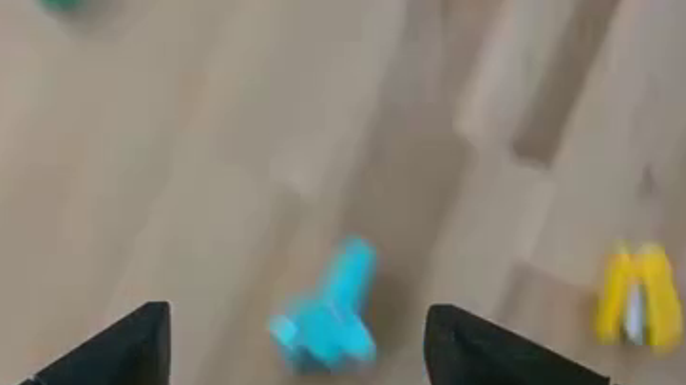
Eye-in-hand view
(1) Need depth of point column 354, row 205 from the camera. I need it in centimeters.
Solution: Roughly 26.4 centimeters.
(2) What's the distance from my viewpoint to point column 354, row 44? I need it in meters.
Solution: Estimated at 0.274 meters.
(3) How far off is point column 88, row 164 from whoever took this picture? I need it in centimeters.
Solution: Point column 88, row 164 sits about 25.6 centimeters away.
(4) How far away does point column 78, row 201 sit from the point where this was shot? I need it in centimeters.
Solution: About 25.3 centimeters from the camera.
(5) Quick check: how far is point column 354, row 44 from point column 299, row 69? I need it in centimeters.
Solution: The distance is about 2.6 centimeters.
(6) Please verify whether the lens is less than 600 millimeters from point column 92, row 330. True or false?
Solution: true
